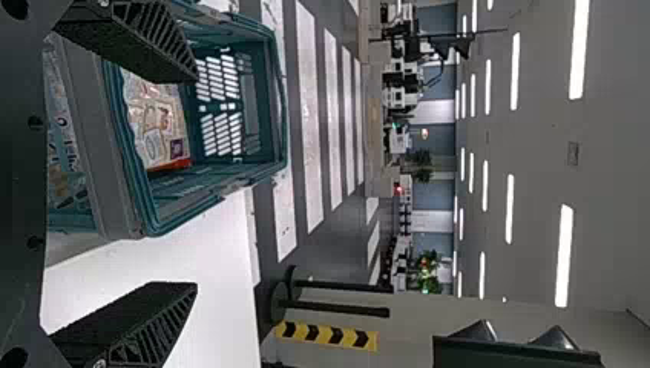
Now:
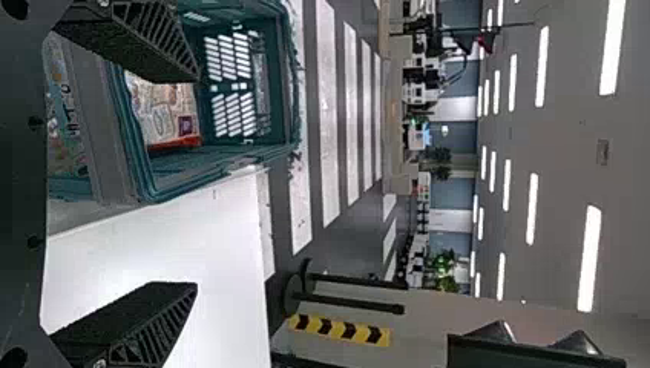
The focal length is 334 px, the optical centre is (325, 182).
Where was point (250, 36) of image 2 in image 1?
[237, 57]
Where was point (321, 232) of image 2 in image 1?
[305, 238]
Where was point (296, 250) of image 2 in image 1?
[281, 258]
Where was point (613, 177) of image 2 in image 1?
[584, 177]
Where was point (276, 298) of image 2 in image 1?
[263, 307]
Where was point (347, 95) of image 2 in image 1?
[328, 100]
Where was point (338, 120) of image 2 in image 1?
[319, 125]
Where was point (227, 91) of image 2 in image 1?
[216, 111]
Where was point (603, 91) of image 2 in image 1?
[572, 95]
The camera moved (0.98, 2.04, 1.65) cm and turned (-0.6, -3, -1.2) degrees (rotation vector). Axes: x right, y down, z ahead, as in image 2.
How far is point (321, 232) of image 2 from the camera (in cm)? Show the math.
Same point in image 1: (305, 238)
Lens distortion: small
With the camera's turn undone = (305, 238) rotated by (0.6, 3, 1.2) degrees = (321, 234)
Parallax in y = 234 - 232 = 2 px, too small to triangulate
Depth by eye ≈ 332.5 cm
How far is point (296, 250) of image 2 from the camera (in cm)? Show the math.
Same point in image 1: (281, 258)
Lens distortion: small
With the camera's turn undone = (281, 258) rotated by (0.6, 3, 1.2) degrees = (297, 253)
Parallax in y = 253 - 250 = 3 px, too small to triangulate
Depth by eye ≈ 276.6 cm
